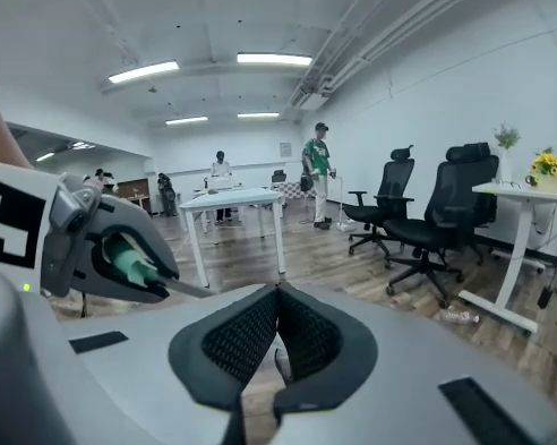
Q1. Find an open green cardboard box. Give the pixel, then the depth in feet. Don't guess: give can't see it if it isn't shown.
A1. can't see it

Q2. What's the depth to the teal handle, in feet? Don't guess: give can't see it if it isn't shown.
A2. 0.5

